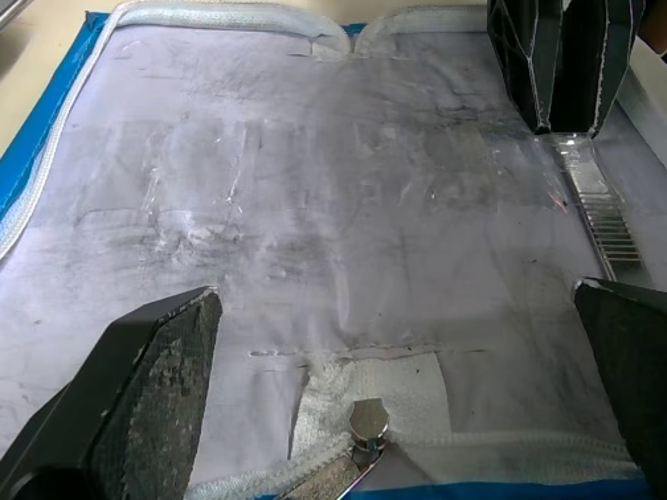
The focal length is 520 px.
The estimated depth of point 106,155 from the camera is 14.6 cm.
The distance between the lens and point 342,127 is 15.3 cm.
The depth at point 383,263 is 11.9 cm.
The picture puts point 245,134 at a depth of 15.2 cm.
